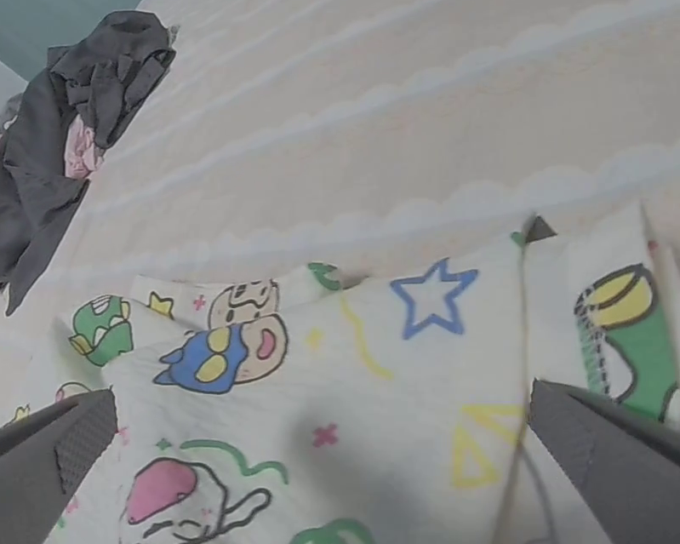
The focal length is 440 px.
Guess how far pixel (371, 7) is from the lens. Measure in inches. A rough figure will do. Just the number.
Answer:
11
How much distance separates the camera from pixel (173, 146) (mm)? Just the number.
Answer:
367
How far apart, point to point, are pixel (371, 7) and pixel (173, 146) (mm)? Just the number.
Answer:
212
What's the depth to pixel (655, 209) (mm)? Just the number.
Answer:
120
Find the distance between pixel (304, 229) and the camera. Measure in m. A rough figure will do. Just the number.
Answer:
0.21
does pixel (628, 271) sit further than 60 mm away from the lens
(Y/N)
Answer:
Y.
